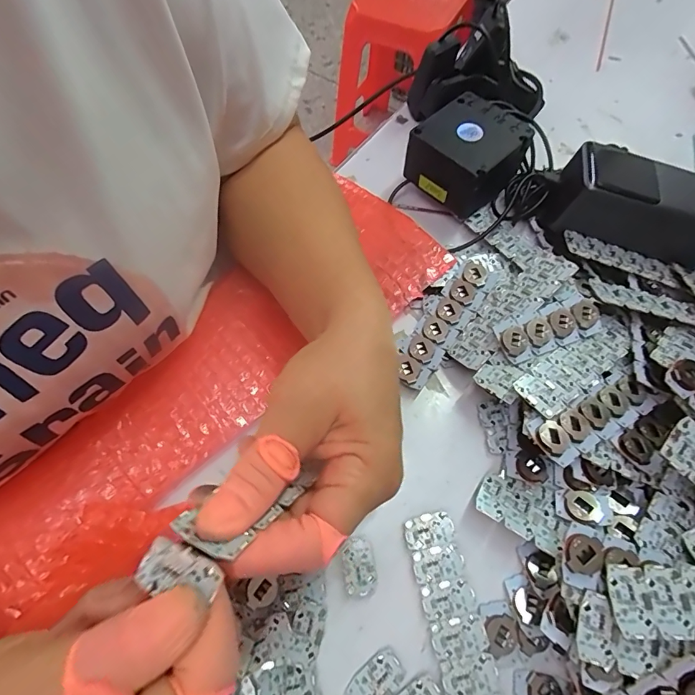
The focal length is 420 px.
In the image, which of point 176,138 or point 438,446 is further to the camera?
point 438,446

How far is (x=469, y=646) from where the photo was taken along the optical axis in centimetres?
22.5

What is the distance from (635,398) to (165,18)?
322mm

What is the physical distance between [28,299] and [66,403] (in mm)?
59

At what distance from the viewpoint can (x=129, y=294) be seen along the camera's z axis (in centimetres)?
20.3

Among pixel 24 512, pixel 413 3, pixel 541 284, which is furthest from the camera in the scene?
pixel 413 3

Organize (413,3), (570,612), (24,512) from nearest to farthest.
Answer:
(570,612)
(24,512)
(413,3)

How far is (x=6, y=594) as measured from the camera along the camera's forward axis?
22.5 centimetres

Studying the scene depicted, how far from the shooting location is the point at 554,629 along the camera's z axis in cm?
21.1

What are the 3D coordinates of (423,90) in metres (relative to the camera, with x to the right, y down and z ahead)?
(0.070, -0.237, 0.384)

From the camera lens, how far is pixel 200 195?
0.240m

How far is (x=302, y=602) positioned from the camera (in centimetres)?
23.3

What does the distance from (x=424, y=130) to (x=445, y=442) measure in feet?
0.784

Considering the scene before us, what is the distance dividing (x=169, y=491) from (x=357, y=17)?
129.3cm

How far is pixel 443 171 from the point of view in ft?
1.078

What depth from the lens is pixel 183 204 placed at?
0.752 feet

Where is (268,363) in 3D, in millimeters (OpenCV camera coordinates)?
(-55, 11, 290)

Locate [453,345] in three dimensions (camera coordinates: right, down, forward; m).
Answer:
(0.075, -0.001, 0.294)

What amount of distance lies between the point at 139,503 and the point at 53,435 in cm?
6.0

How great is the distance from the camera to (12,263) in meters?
0.172

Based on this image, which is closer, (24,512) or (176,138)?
(176,138)

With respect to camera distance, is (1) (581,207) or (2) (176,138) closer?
(2) (176,138)

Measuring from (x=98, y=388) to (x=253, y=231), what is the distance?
0.141 meters
